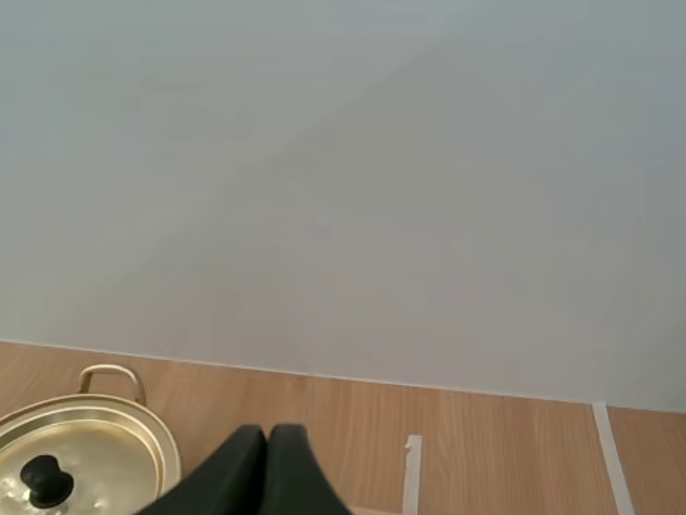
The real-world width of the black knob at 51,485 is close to 33 millimetres.
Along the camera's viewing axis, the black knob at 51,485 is 367 millimetres out.
